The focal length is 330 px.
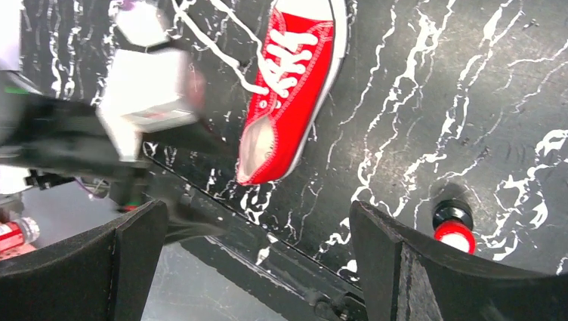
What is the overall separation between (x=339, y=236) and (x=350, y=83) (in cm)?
19.7

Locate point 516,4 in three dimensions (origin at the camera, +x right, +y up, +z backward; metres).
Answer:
(0.215, 0.144, -0.311)

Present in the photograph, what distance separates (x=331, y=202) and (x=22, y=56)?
27.02 inches

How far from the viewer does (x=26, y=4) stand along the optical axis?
1.980ft

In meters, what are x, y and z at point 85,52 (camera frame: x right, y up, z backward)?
(-0.349, 0.190, -0.564)

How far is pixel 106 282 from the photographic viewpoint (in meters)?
0.091

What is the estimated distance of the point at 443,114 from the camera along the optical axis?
0.355m

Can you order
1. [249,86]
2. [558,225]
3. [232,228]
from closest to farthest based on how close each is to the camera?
[558,225] < [249,86] < [232,228]

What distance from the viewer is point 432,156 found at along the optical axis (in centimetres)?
36.8

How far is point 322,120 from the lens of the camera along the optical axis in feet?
1.353

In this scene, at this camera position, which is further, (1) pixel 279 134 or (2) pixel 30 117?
(1) pixel 279 134

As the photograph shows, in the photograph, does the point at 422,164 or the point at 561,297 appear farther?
the point at 422,164

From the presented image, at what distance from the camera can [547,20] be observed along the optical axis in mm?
304

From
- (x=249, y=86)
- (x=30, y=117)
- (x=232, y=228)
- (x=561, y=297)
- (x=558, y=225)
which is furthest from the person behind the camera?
(x=232, y=228)

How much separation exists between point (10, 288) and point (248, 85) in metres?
0.408

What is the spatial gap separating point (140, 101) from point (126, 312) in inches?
4.83

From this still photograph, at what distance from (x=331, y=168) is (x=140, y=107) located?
27.7 cm

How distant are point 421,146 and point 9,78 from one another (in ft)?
1.187

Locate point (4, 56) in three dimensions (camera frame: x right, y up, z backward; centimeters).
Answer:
(-58.7, 21.9, -66.7)

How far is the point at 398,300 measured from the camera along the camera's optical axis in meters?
0.094

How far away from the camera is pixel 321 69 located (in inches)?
14.21

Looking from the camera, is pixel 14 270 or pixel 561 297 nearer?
pixel 561 297

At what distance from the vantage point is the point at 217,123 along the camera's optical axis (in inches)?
18.86
